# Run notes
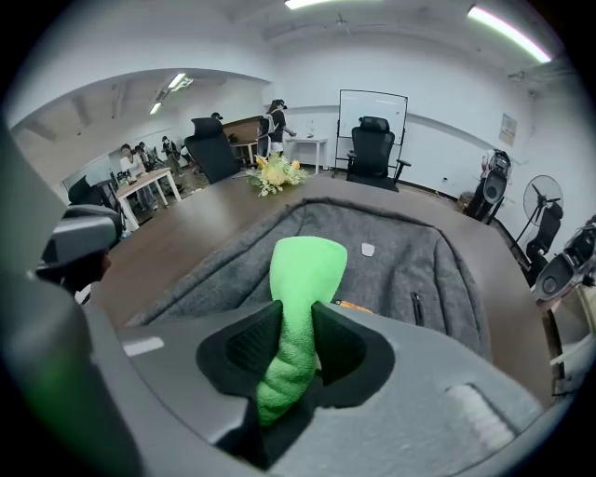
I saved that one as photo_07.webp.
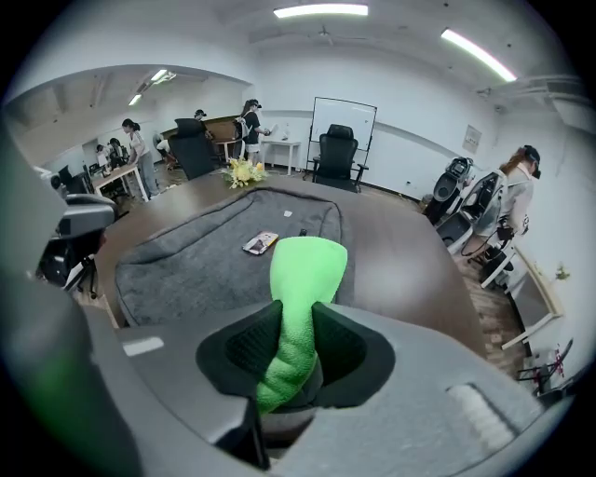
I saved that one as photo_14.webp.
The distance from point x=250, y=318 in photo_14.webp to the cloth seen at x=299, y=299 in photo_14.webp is 0.040 meters.
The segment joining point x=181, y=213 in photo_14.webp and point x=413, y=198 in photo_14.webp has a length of 4.012 meters.
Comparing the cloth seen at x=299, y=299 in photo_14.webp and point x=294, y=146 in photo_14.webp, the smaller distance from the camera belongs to the cloth seen at x=299, y=299 in photo_14.webp.
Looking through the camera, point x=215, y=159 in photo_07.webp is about 0.989 meters away.
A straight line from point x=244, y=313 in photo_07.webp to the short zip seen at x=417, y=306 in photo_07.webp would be 0.164 meters long.
